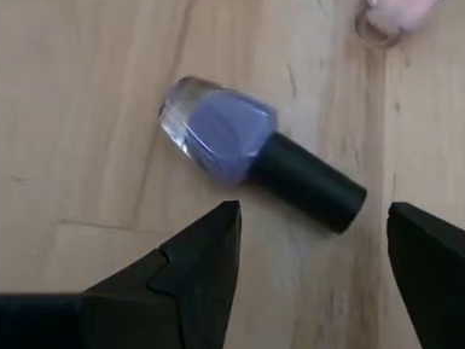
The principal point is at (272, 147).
**Question:** Determine the 3D coordinates of the purple nail polish bottle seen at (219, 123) in the camera frame, defined as x right, y down, z forward, and express them in mm.
**Answer:** (-16, -7, 113)

